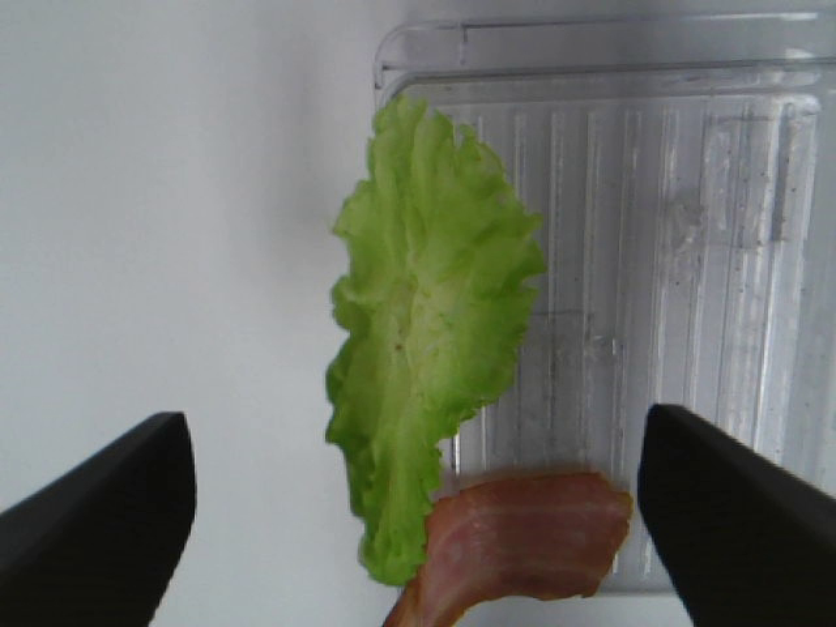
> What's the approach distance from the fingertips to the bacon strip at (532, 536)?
Roughly 7.5 centimeters.
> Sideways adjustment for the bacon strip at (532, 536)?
For the bacon strip at (532, 536): 4.1 centimeters to the right.
